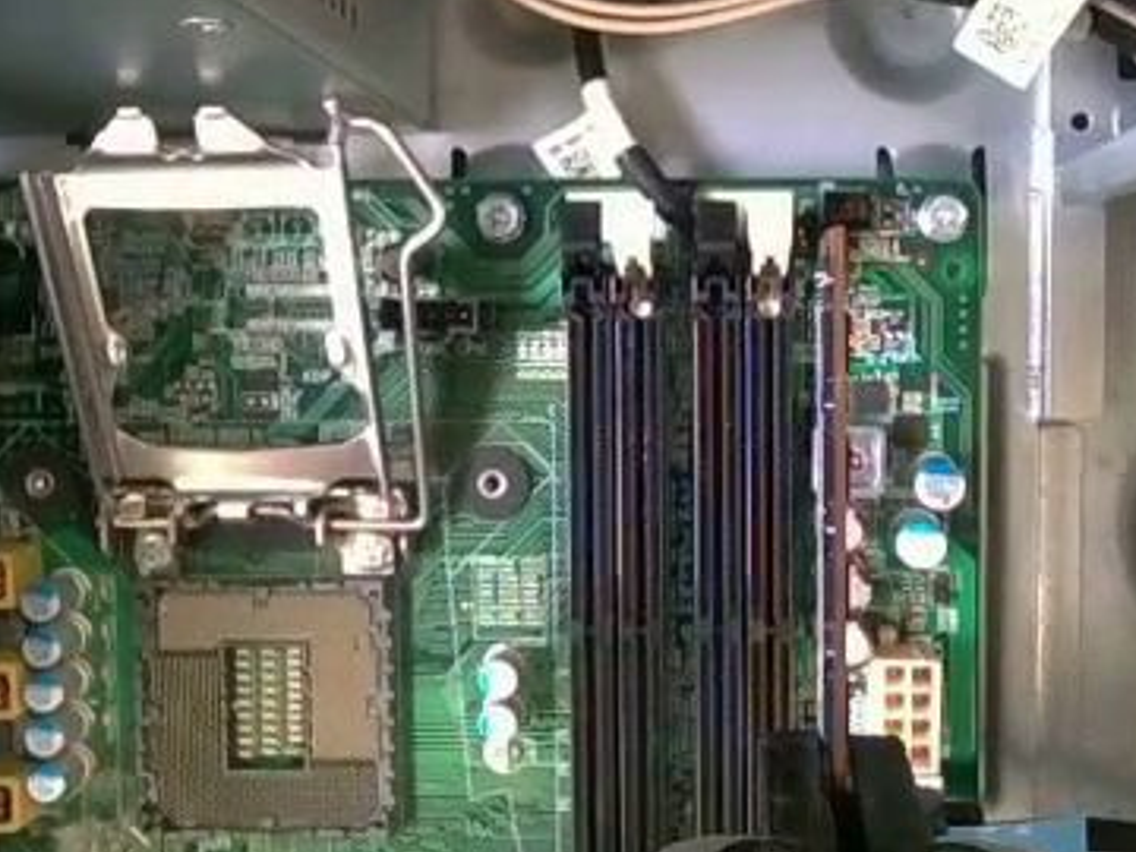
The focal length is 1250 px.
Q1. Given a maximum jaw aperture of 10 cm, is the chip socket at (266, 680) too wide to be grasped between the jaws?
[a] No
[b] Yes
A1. a

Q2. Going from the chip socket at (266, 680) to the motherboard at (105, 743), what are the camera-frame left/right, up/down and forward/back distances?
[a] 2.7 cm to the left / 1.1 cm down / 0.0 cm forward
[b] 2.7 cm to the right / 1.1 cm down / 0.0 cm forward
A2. a

